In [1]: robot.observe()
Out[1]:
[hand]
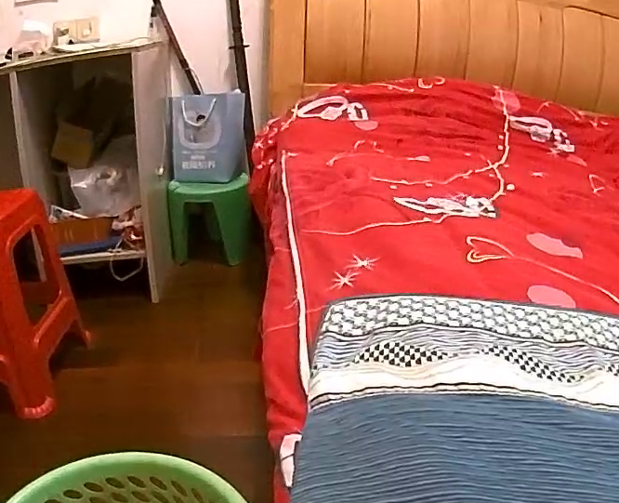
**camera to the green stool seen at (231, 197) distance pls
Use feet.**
about 6.0 ft

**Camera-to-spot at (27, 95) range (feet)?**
about 4.8 ft

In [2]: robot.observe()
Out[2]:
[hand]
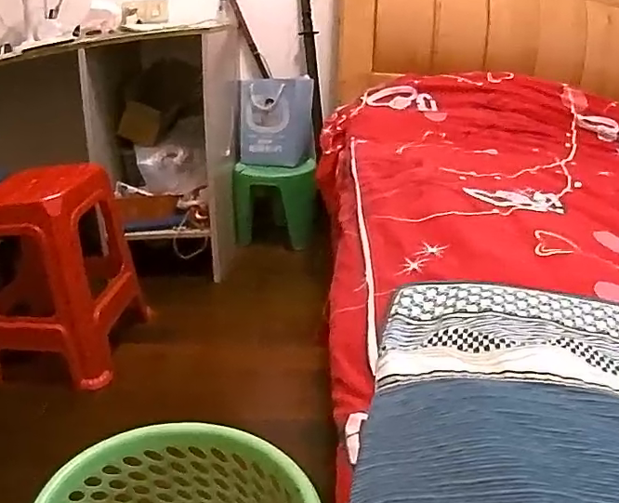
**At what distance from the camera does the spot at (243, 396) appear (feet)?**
about 4.0 ft

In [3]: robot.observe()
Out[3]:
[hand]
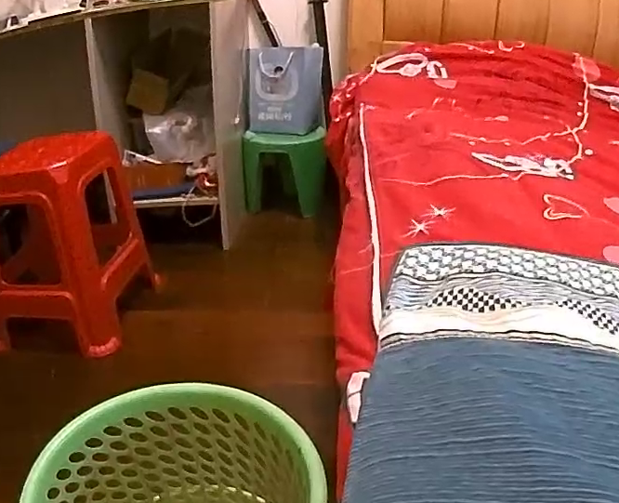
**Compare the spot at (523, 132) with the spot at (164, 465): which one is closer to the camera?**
the spot at (164, 465)

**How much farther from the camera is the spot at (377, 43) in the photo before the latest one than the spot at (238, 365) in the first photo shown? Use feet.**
1.3 ft

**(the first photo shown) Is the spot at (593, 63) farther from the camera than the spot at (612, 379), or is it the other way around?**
the spot at (593, 63)

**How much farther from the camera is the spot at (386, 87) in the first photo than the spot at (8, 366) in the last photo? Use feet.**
1.2 ft

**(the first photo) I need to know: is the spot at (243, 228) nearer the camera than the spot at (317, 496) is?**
no

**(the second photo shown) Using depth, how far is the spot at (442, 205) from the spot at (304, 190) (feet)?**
about 3.5 ft

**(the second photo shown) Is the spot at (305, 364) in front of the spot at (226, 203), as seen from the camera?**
yes

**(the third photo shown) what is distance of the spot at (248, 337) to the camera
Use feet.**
about 4.4 ft

